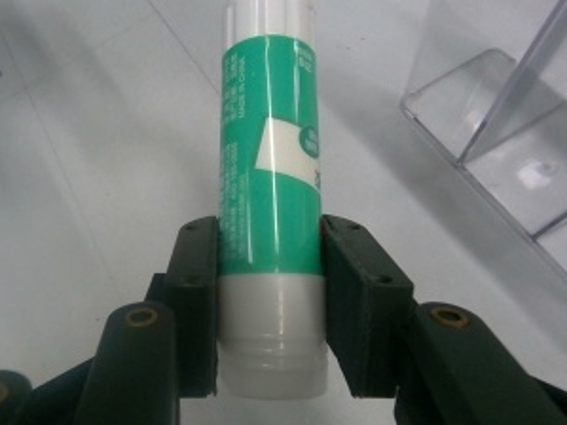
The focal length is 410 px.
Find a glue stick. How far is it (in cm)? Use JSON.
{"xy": [274, 361], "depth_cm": 7.3}
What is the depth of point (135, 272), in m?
0.19
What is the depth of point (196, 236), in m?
0.09
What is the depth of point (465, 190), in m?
0.17
